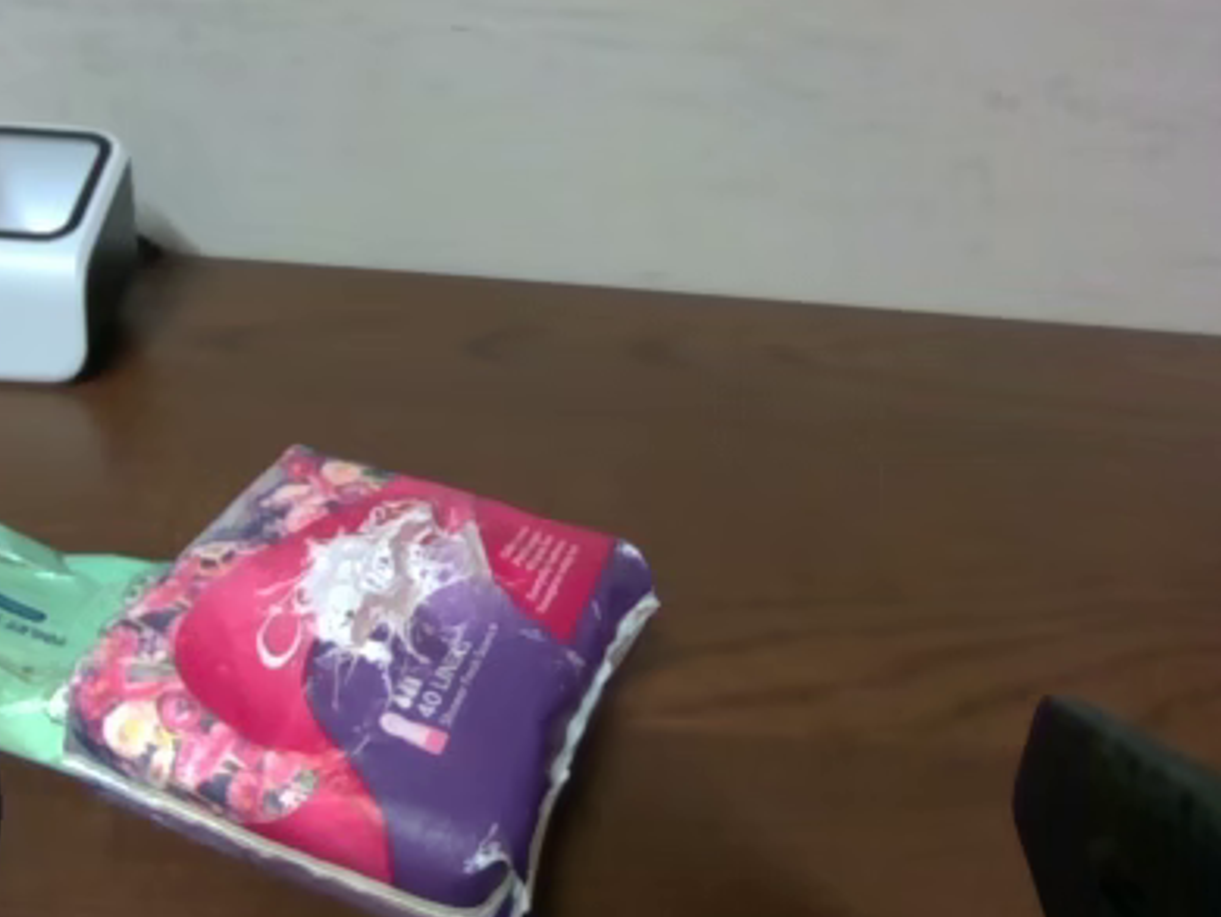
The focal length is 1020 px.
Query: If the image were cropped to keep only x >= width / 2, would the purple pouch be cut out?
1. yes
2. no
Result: 1. yes
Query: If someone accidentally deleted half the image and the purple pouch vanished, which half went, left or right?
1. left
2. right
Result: 1. left
